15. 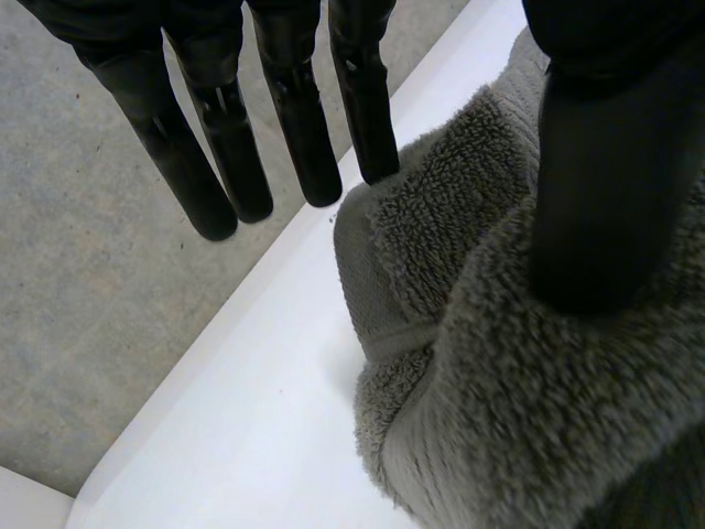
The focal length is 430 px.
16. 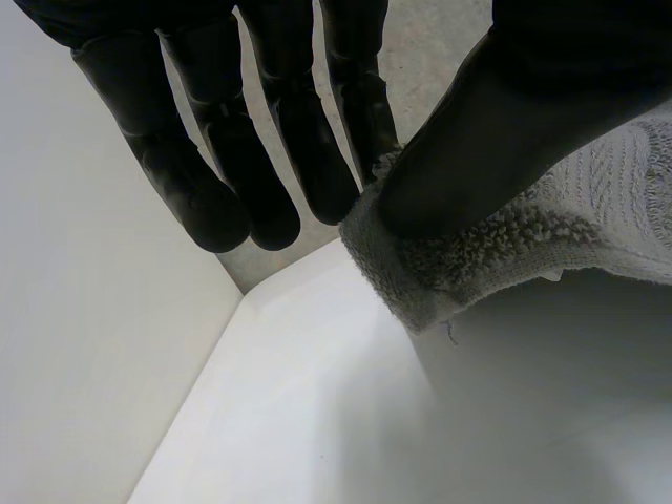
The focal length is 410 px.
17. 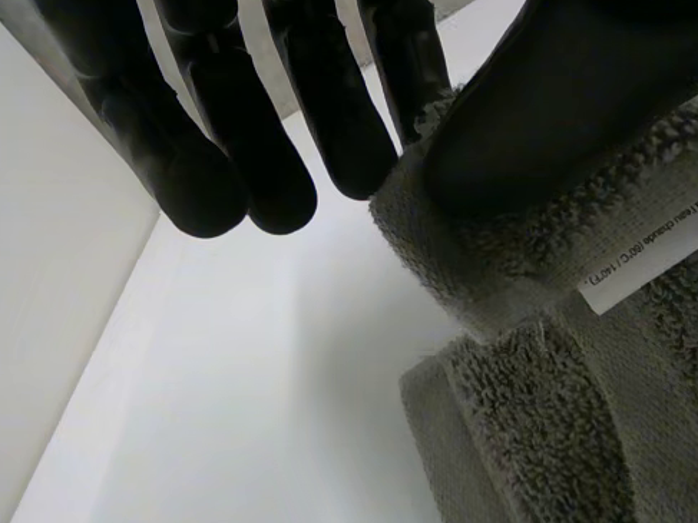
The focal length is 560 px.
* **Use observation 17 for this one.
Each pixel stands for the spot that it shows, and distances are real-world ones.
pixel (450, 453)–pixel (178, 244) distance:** 333 mm
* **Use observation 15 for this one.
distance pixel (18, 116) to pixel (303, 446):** 566 mm
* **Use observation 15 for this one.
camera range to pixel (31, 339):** 555 mm
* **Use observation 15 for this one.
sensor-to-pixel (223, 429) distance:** 319 mm
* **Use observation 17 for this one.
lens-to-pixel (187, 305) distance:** 337 mm
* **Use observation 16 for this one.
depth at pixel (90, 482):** 297 mm
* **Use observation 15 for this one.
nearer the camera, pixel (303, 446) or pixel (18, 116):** pixel (303, 446)
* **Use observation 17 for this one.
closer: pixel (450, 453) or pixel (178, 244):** pixel (450, 453)
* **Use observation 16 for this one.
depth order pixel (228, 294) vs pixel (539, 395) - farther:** pixel (228, 294)
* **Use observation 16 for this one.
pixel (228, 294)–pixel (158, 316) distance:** 192 mm
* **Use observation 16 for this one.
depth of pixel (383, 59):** 613 mm
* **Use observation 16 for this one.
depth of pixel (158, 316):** 464 mm
